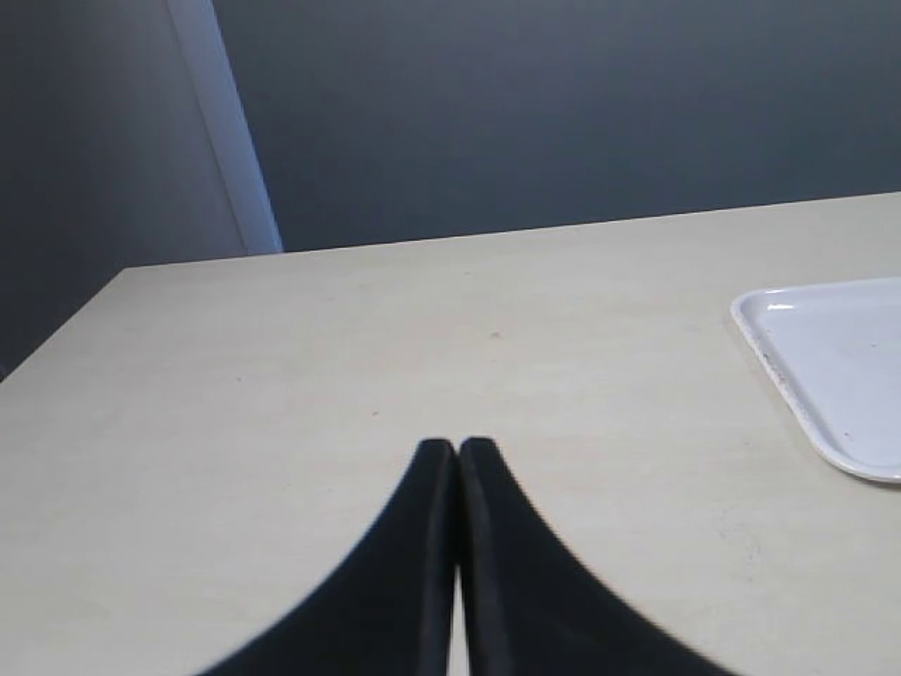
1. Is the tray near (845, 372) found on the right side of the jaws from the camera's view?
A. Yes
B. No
A.
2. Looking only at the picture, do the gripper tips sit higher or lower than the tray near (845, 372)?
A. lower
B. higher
A.
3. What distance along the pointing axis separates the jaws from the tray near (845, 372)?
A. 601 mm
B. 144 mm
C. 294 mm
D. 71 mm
C.
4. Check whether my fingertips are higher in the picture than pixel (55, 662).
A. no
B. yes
B.
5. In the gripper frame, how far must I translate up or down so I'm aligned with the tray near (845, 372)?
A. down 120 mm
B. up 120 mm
A.
